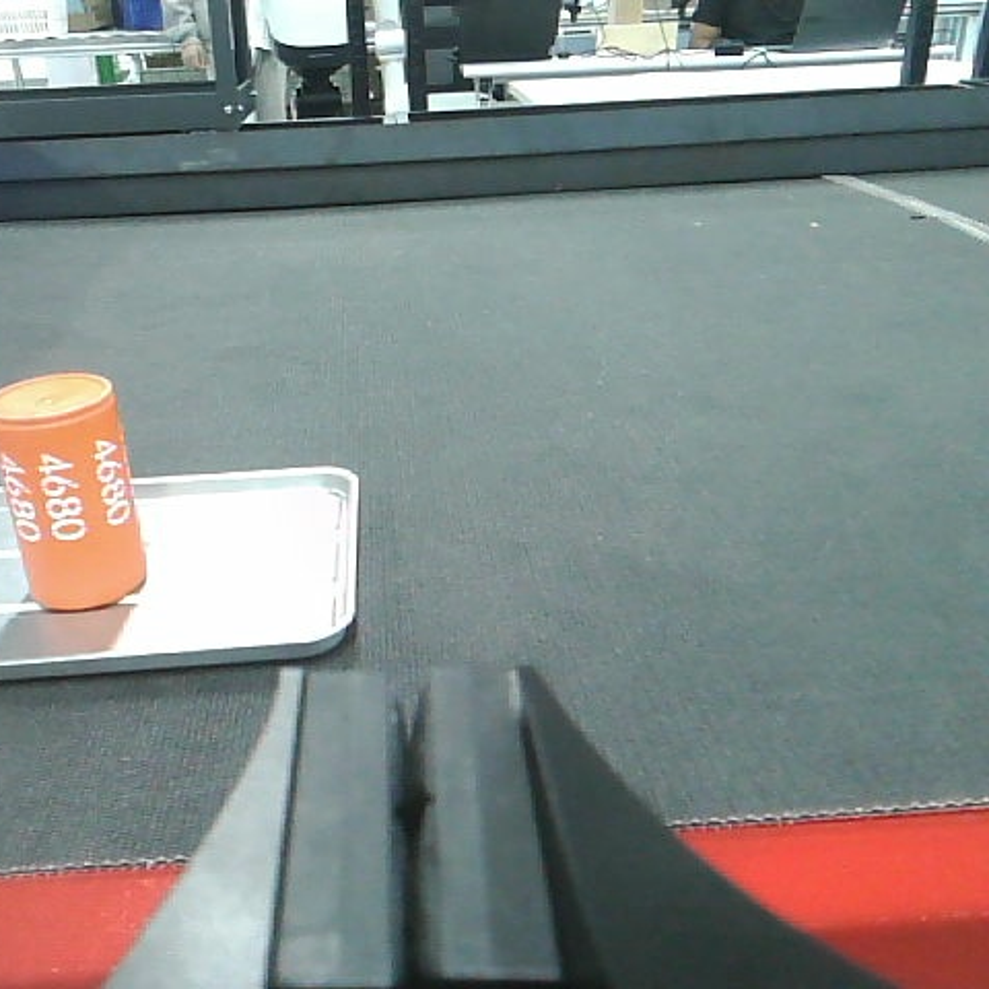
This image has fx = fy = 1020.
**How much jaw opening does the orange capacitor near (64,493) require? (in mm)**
Around 44 mm

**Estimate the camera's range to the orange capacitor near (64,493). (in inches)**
Around 14.8 in

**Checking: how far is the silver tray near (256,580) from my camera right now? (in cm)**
Around 41.0 cm

